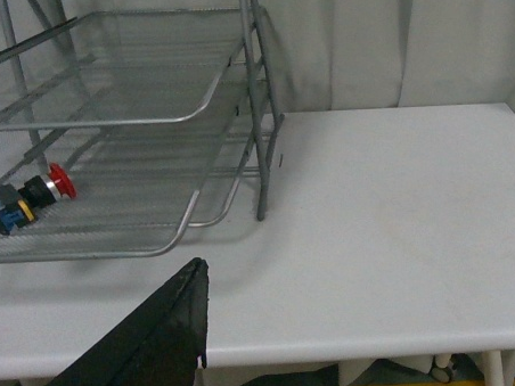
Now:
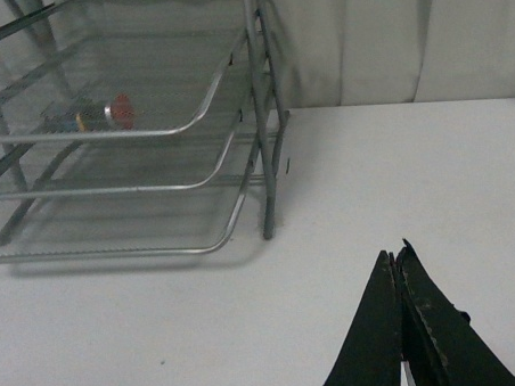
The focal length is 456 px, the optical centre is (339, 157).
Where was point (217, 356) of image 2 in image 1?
[214, 311]
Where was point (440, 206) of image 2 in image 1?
[414, 194]
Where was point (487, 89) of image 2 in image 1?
[464, 95]
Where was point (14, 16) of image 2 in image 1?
[43, 27]
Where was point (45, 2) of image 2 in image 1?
[67, 16]
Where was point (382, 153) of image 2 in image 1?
[366, 150]
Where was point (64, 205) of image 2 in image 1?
[81, 193]
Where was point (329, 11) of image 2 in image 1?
[319, 24]
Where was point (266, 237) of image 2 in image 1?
[259, 218]
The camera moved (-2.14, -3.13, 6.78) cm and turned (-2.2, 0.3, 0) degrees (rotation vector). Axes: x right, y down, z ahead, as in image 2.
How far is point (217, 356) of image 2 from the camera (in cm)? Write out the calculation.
Same point in image 1: (214, 311)
Lens distortion: small
Without the rotation = (214, 311) rotated by (2.2, -0.3, 0) degrees = (213, 292)
Parallax in y = 292 - 356 = -64 px
Pixels from centre = 292 - 157 = 135 px
Depth = (focal length × move down - pixels from centre × move ahead) / parallax = (456 × (-3.13) - 135 × 6.78) / (-64) = (-1427.28 - 915.3) / (-64) = -2342.58 / (-64) = 36.6 cm
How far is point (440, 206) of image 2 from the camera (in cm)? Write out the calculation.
Same point in image 1: (414, 194)
Lens distortion: small
Without the rotation = (414, 194) rotated by (2.2, -0.3, 0) degrees = (411, 176)
Parallax in y = 176 - 206 = -30 px
Pixels from centre = 176 - 157 = 19 px
Depth = (focal length × move down - pixels from centre × move ahead) / parallax = (456 × (-3.13) - 19 × 6.78) / (-30) = (-1427.28 - 128.82) / (-30) = -1556.1 / (-30) = 51.9 cm
